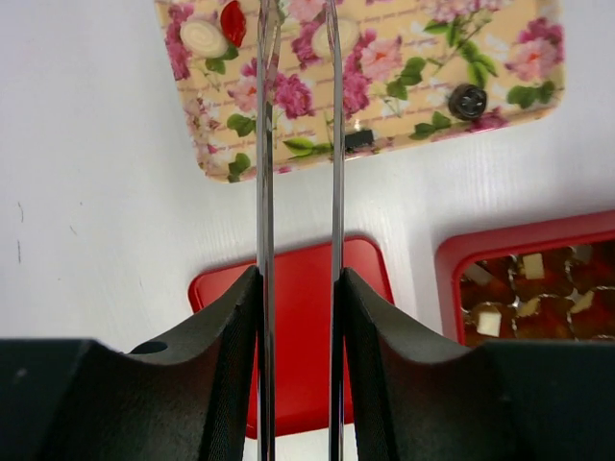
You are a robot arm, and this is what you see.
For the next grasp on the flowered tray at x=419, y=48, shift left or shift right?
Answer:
right
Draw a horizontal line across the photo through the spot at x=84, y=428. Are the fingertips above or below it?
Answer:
above
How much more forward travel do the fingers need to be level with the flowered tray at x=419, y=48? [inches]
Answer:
8.6
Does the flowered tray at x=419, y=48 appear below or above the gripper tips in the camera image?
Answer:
above
